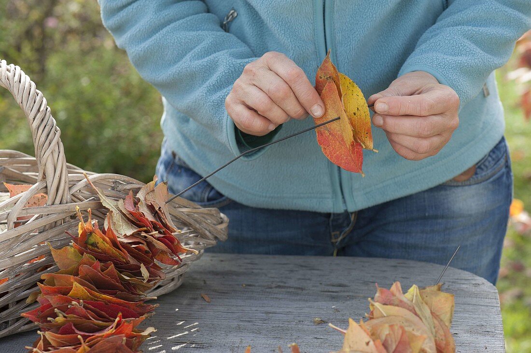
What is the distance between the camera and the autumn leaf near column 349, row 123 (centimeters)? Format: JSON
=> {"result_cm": 75.2}
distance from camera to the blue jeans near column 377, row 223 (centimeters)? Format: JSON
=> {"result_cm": 101.2}
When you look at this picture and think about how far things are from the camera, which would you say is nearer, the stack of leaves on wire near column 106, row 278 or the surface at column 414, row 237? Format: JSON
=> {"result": "stack of leaves on wire near column 106, row 278"}
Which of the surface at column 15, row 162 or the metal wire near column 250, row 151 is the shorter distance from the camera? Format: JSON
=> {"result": "metal wire near column 250, row 151"}
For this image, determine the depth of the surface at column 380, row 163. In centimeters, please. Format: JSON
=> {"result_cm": 96.6}
